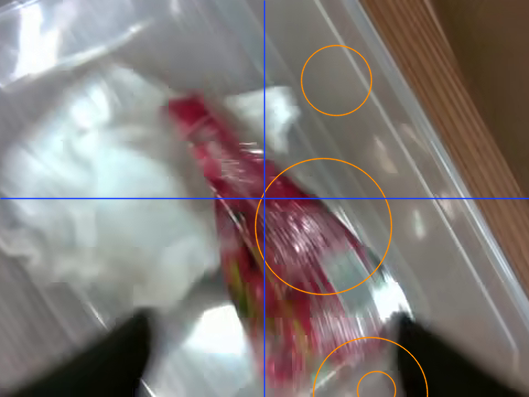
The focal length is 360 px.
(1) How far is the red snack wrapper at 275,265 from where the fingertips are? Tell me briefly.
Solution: About 0.081m from the red snack wrapper at 275,265.
